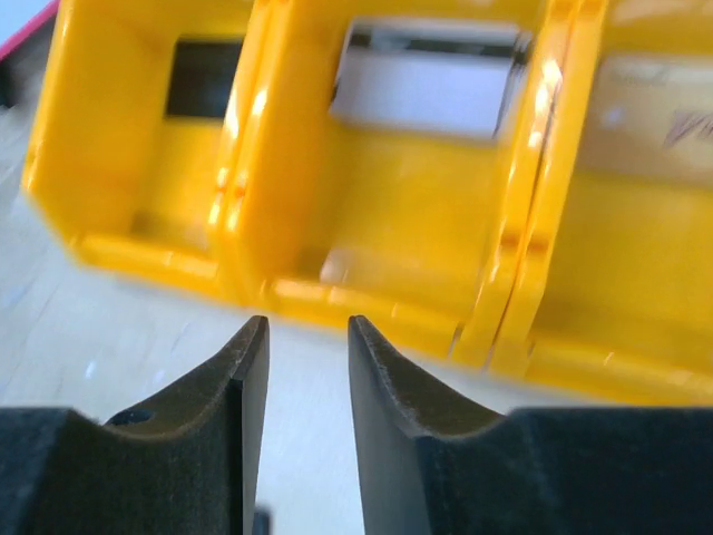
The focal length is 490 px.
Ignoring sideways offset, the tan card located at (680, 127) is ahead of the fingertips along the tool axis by 10.9 cm.
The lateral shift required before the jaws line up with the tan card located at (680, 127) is 17.0 cm right.
